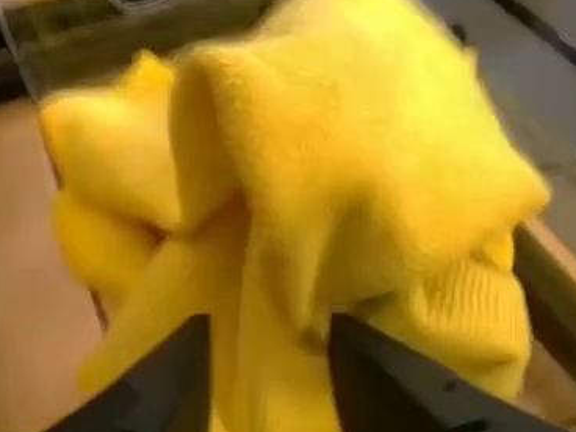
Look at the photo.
Operator: What translation, sideways and vertical only, points the jaws at the yellow towel at 301,185?
Robot: 0.004 m right and 0.031 m up in the gripper's frame.
Operator: How far should the end effector advance along its axis to be level with the yellow towel at 301,185?
Robot: Something like 0.009 m.
